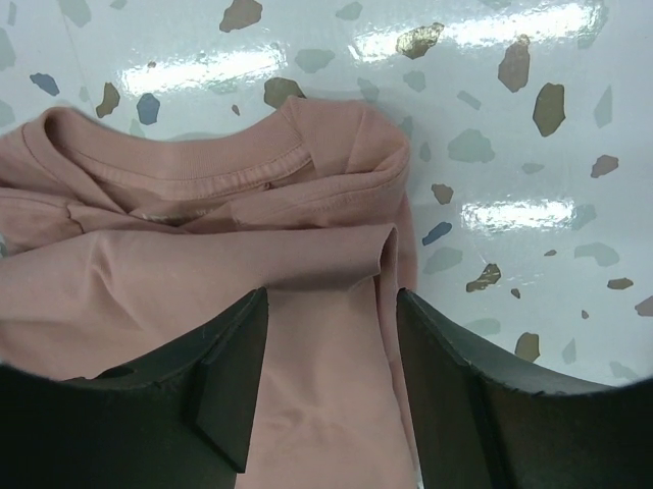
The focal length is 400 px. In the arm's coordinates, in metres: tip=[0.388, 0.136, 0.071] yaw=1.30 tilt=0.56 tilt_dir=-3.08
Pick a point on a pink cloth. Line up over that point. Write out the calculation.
Pink cloth: pixel (137, 236)
Where the gripper would land: (337, 284)
Offset right in the picture ≈ -0.093 m
Offset up in the picture ≈ 0.013 m
Picture right, in the arm's axes = (cos(yaw), sin(yaw)) = (cos(1.30), sin(1.30)) = (0.267, 0.964)
Picture up, in the arm's axes = (-sin(yaw), cos(yaw)) = (-0.964, 0.267)
Move = offset right × picture right + offset up × picture up = -0.093 × (0.267, 0.964) + 0.013 × (-0.964, 0.267) = (-0.037, -0.086) m
Target = tip + move = (0.388, 0.136) + (-0.037, -0.086) = (0.351, 0.050) m
Length of the move = √((-0.037)² + (-0.086)²) = 0.094 m
Lined up before moving (within 0.02 m)? 0.094 ≥ 0.02, so no
